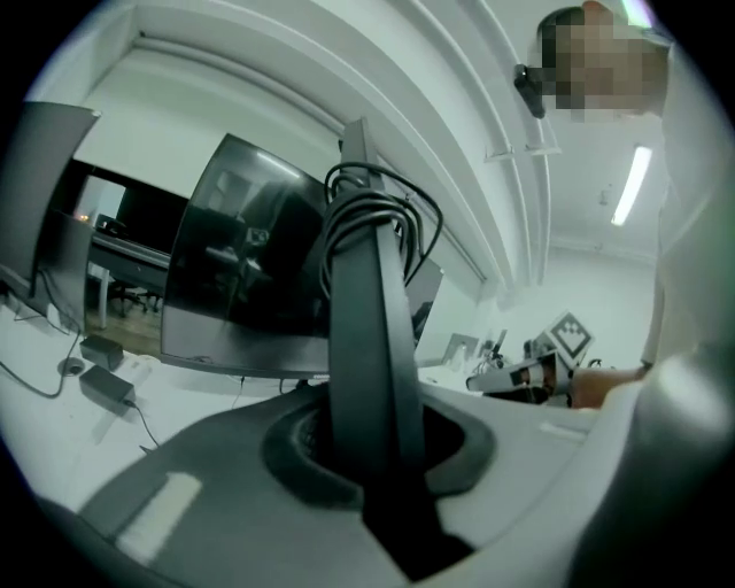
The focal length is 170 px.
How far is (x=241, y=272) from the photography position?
8.96 inches

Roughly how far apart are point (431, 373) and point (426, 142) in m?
1.37

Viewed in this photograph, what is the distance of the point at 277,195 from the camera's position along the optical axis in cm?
23.1

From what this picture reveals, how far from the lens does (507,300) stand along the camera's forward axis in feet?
8.44

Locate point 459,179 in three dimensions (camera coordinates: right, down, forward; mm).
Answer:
(619, -806, 1009)

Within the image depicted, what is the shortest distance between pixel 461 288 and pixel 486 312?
802 mm

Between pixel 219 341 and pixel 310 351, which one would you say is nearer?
pixel 219 341

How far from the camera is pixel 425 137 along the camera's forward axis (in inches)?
30.38

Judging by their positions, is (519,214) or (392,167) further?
(519,214)

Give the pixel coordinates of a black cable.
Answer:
(373, 213)

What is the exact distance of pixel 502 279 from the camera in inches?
91.62

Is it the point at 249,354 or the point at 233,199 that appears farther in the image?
the point at 249,354

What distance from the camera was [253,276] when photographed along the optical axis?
239mm

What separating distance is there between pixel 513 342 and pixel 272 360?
3164 mm

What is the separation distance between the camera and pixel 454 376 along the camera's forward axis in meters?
1.00

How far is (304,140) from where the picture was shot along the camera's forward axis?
59.4 centimetres

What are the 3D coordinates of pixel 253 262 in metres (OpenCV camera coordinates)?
(-0.183, -0.049, 0.235)

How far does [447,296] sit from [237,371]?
5.481 ft
